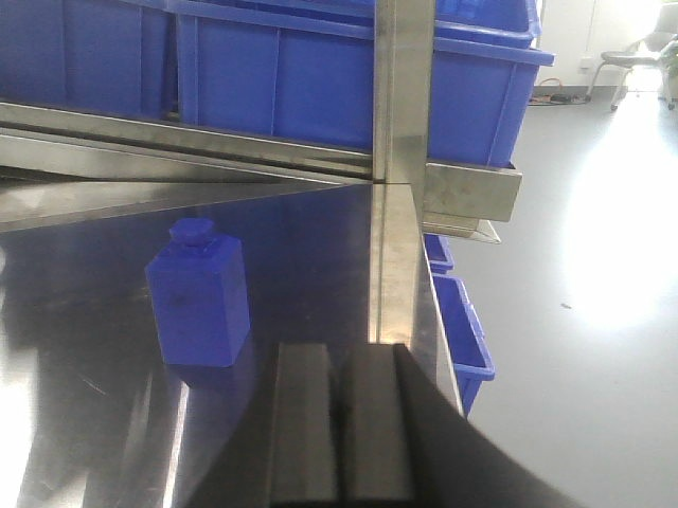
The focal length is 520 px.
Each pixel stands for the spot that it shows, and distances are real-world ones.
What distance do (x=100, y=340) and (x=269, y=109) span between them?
15.70 inches

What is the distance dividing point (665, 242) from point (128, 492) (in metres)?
2.347

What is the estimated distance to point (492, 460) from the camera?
2.92 inches

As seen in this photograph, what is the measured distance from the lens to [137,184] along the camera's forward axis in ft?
2.107

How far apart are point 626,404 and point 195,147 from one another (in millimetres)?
1228

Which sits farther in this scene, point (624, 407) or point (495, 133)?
point (624, 407)

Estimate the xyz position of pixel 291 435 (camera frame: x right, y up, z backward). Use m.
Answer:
(-0.007, -0.032, -0.083)

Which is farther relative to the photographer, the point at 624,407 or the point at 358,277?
the point at 624,407

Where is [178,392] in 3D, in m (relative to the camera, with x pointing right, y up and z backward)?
(-0.092, -0.091, -0.306)

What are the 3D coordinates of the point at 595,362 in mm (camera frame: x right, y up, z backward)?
(717, -353, -1462)

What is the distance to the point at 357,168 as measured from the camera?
26.10 inches

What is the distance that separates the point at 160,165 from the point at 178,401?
1.356ft

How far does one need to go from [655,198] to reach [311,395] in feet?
9.521

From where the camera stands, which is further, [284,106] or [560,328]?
[560,328]

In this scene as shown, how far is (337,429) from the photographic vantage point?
88 mm

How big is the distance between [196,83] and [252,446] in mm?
645

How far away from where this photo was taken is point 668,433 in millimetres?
1223

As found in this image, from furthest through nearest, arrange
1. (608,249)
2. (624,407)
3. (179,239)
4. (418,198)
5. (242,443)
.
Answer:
(608,249), (624,407), (418,198), (179,239), (242,443)

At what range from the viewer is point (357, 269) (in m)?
0.434

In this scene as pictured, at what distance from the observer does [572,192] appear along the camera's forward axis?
2.655 m

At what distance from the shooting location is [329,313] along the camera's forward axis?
374mm

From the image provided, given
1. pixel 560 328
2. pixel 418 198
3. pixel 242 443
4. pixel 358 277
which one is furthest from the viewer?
pixel 560 328

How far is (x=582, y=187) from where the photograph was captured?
8.893 ft
